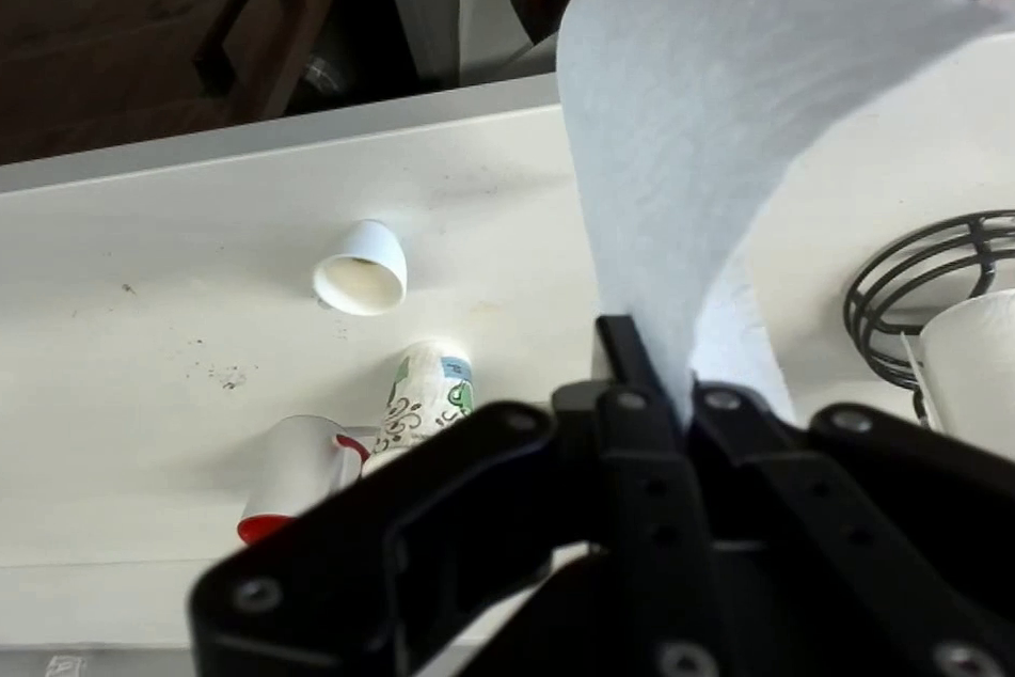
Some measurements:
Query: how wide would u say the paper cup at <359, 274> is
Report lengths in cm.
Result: around 6.6cm
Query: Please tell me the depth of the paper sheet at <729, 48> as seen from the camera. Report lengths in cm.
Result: around 14.8cm
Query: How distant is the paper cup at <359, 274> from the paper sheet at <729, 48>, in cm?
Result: around 41.8cm
